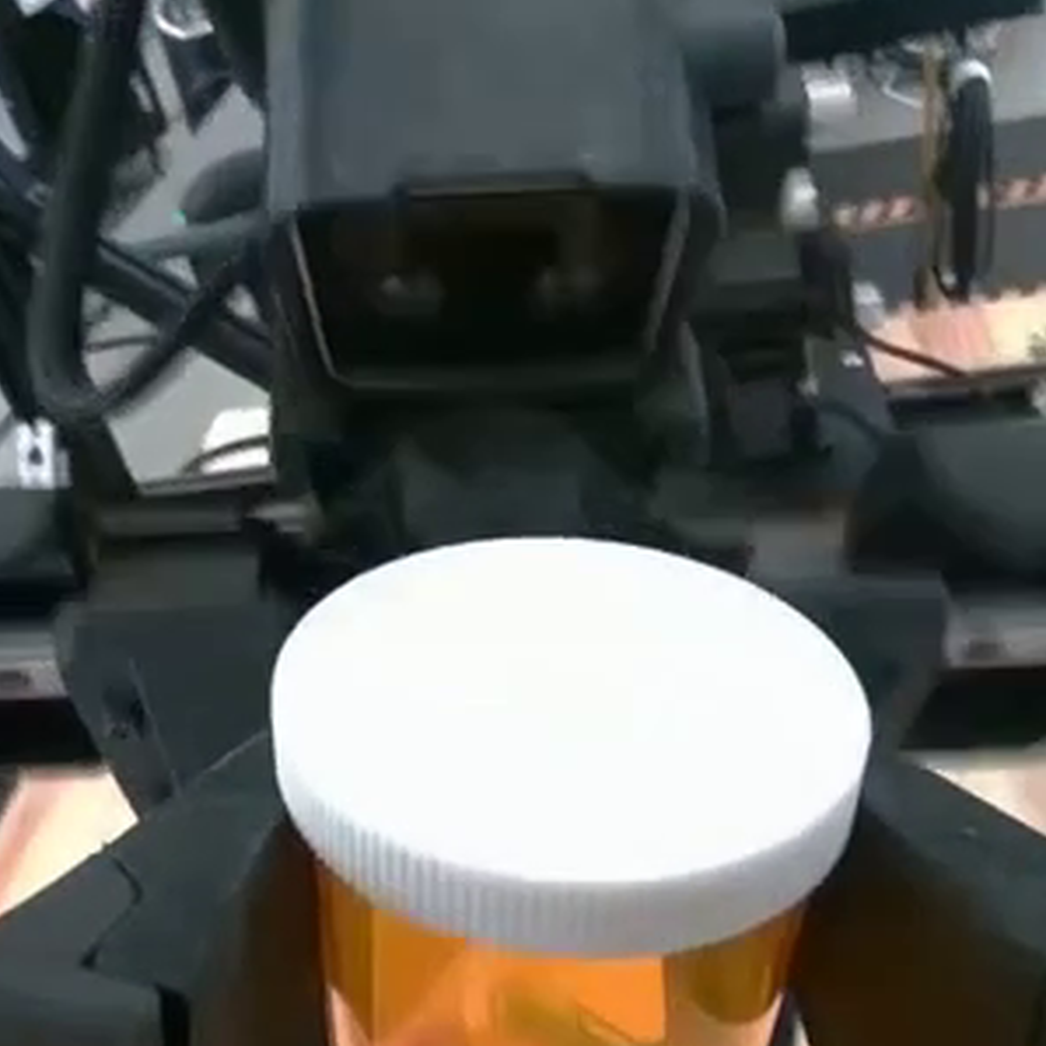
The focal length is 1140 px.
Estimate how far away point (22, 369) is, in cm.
58.5
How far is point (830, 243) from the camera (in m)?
0.484
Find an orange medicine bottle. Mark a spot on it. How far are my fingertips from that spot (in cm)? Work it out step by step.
Where the fingertips would meet: at (529, 759), depth ≈ 10.9 cm
Orange medicine bottle: at (568, 718), depth ≈ 8.2 cm
Ahead = object depth - fingertip depth = 8.2 - 10.9 = -2.7 cm
Right of the fingertips ≈ 0.0 cm
Down from the fingertips ≈ -0.7 cm
Straight-line distance = √(ahead² + right² + down²) = √((-2.7)² + 0.0² + (-0.7)²) = 2.8 cm
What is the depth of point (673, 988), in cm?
7.7
